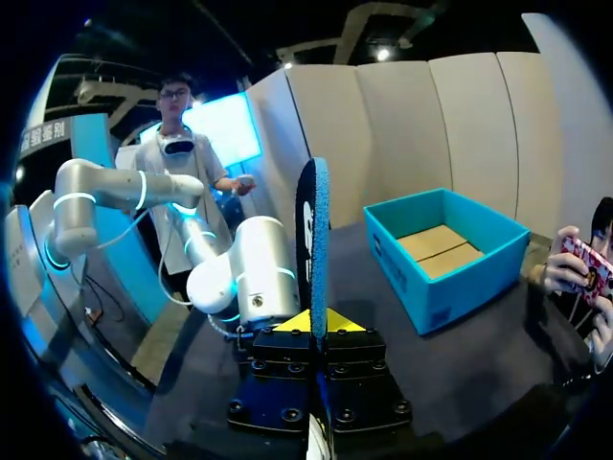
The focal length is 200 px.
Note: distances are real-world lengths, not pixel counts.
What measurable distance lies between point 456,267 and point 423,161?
68.28 inches

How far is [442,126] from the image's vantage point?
5.179 feet

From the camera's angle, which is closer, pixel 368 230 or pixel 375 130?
pixel 368 230

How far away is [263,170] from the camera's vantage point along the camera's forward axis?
1.794 m

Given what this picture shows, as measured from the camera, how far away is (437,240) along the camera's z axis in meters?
0.564

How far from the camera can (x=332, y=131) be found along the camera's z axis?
1574 millimetres

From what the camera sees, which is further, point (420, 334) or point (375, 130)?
point (375, 130)

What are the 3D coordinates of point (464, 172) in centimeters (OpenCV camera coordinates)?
(150.3, -65.6, 164.0)

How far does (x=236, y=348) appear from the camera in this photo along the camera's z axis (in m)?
0.397

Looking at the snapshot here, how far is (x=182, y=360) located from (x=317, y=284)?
549mm

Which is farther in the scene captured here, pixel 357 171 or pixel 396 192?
pixel 396 192

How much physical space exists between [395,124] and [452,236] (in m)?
1.586

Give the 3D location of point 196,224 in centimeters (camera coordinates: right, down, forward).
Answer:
(-34.5, -3.1, 48.9)

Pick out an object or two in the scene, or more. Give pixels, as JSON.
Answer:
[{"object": "insole", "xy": [311, 241]}]

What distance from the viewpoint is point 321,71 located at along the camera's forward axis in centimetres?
135.2

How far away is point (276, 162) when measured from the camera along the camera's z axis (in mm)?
1724

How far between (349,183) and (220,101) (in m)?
1.399

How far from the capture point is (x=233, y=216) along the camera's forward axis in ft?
6.839
